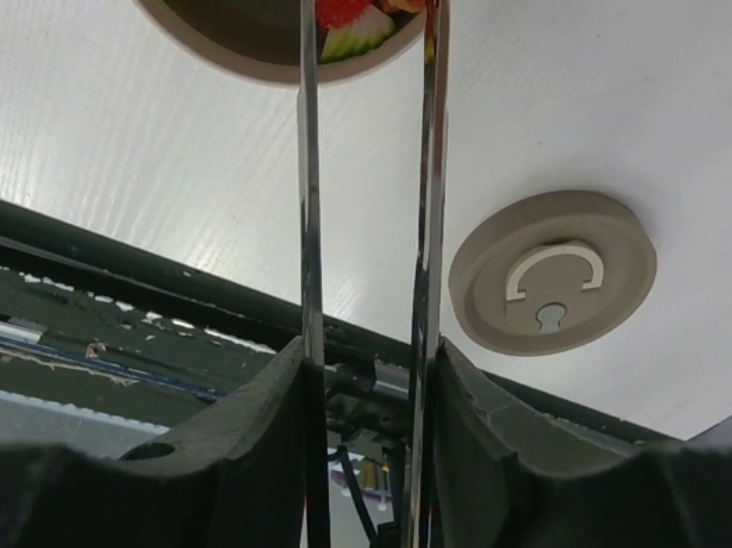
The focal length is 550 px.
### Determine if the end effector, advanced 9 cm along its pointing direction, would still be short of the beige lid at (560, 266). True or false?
True

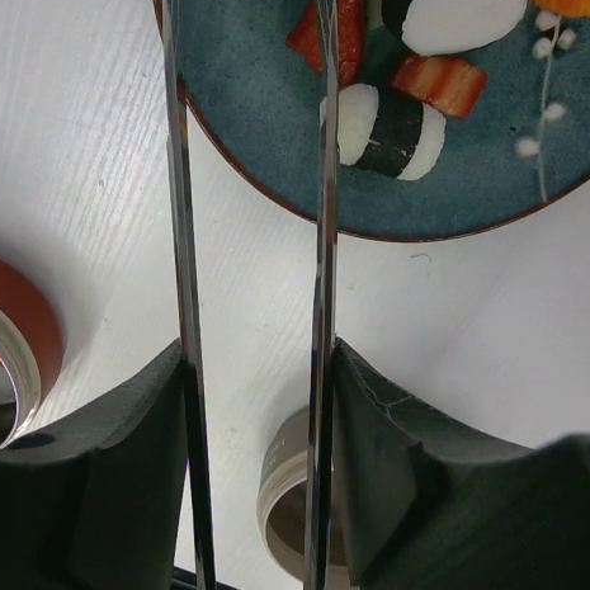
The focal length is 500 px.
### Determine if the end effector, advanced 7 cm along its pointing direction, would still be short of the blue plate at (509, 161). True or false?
True

